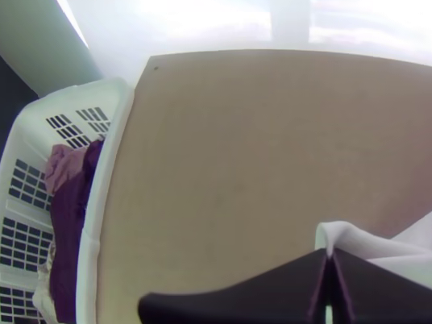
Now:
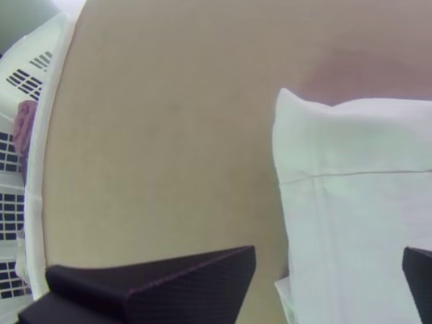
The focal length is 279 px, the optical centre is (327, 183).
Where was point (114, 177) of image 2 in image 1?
[185, 238]
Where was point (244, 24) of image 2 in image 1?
[297, 127]
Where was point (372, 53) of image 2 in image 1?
[393, 155]
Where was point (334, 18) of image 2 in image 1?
[364, 126]
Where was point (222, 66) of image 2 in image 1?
[282, 160]
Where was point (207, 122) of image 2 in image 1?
[271, 204]
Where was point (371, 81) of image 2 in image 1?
[392, 177]
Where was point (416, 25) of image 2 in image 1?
[424, 130]
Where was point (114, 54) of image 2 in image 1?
[181, 132]
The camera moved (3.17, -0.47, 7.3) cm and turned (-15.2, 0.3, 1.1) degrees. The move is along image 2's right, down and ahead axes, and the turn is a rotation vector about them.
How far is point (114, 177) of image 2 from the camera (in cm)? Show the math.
Same point in image 1: (185, 238)
Lens distortion: too large to triangulate
Depth by eye ≈ 17.6 cm
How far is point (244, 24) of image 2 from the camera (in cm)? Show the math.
Same point in image 1: (297, 127)
Lens distortion: too large to triangulate
Depth by eye ≈ 19.2 cm
